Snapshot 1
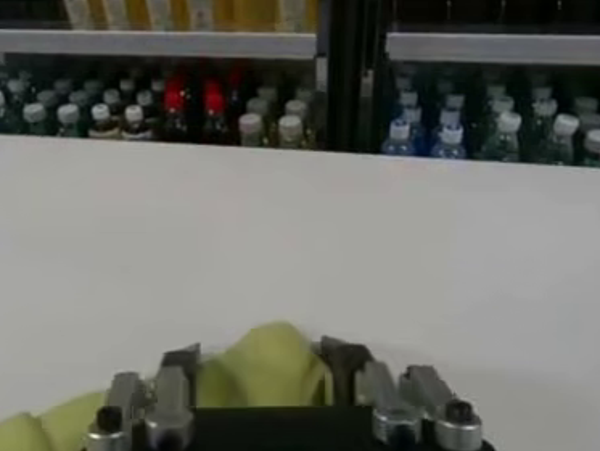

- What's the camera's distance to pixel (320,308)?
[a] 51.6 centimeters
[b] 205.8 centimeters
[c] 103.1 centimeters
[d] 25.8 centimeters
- d
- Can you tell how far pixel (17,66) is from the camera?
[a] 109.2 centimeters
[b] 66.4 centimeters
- a
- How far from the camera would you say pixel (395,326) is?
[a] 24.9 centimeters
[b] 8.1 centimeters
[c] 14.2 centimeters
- a
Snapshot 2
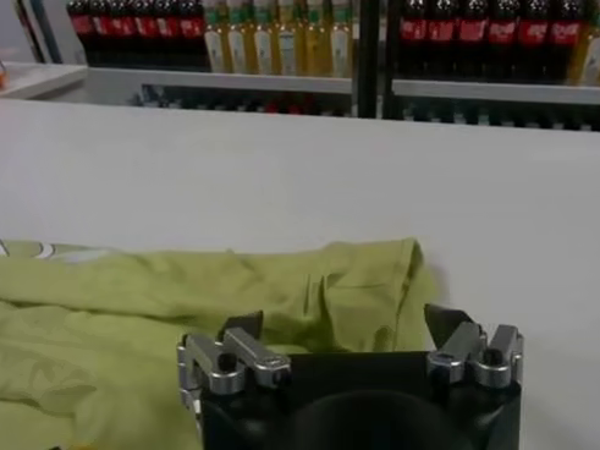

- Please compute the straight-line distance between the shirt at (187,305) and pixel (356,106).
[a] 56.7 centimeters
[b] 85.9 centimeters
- b
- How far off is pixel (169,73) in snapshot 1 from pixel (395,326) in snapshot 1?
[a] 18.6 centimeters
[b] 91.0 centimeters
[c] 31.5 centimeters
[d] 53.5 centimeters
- b
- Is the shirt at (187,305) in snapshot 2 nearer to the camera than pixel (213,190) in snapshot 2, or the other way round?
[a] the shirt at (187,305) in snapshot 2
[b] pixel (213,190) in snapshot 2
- a
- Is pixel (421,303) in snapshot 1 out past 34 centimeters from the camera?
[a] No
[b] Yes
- a
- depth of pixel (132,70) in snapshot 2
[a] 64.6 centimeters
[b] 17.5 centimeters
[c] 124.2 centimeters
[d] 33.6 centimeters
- c
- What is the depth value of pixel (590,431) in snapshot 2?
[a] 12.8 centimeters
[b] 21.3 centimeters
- b
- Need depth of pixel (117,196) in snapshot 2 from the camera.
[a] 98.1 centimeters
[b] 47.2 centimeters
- b
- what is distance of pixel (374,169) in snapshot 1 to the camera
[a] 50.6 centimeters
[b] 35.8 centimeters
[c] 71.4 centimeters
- b
